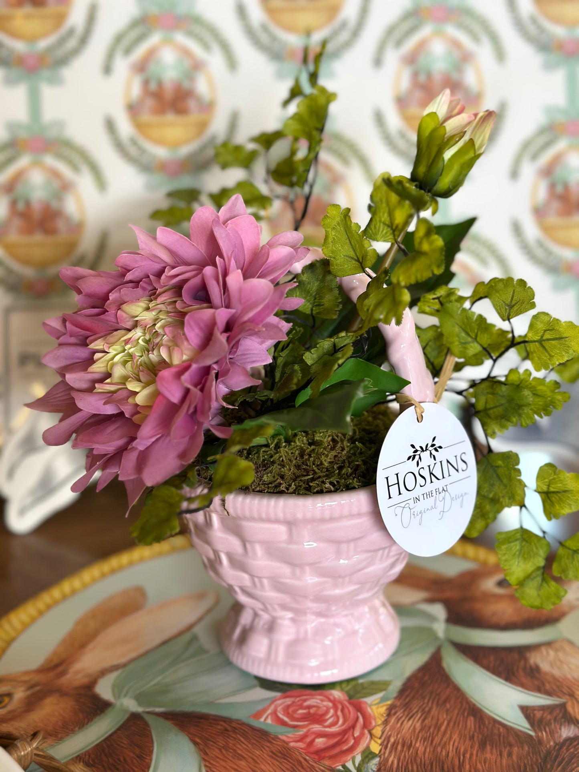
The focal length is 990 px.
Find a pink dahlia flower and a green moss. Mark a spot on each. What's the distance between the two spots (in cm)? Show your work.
Pink dahlia flower: pixel (166, 343), depth ≈ 46.8 cm
Green moss: pixel (321, 457), depth ≈ 52.2 cm
Gap in the image plane ≈ 9.4 cm
Depth gap = 52.2 - 46.8 = 5.4 cm
Total distance = sqrt(gap in the image plane^2 + depth gap^2) = sqrt(9.4^2 + 5.4^2) = 10.8 cm
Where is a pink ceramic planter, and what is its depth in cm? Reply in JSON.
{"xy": [302, 581], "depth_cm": 52.0}
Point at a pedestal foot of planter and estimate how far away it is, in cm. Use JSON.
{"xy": [310, 642], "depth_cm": 55.8}
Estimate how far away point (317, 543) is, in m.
0.504
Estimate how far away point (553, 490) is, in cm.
53.8
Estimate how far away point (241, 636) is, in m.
0.584
